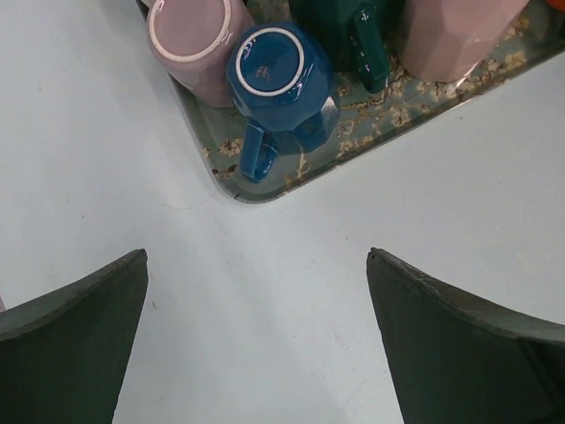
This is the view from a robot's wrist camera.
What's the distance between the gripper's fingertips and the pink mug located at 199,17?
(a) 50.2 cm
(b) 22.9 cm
(b)
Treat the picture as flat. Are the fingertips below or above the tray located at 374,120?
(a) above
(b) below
(b)
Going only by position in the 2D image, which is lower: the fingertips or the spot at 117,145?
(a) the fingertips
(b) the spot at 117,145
(a)
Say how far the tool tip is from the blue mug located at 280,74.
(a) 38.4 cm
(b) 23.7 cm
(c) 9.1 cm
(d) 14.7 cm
(d)
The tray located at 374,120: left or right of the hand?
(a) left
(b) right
(b)
